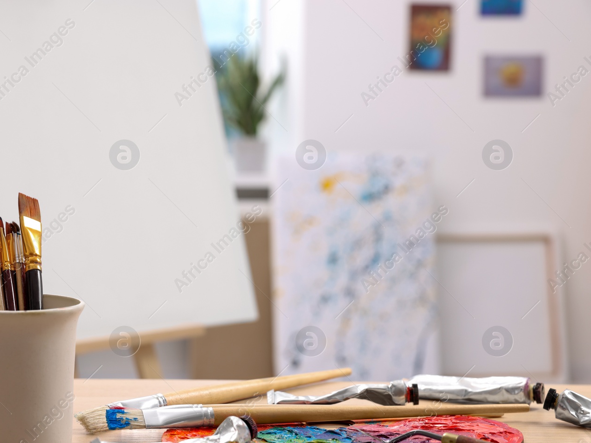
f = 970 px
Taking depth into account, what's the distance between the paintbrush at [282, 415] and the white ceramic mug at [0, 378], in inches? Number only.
7.8

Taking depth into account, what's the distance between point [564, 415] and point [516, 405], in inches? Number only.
1.4

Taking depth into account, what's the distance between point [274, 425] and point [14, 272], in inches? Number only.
8.5

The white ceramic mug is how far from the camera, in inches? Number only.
24.8

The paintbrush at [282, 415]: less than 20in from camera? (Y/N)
N

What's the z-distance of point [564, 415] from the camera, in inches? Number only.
29.2

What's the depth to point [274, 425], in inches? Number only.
27.8

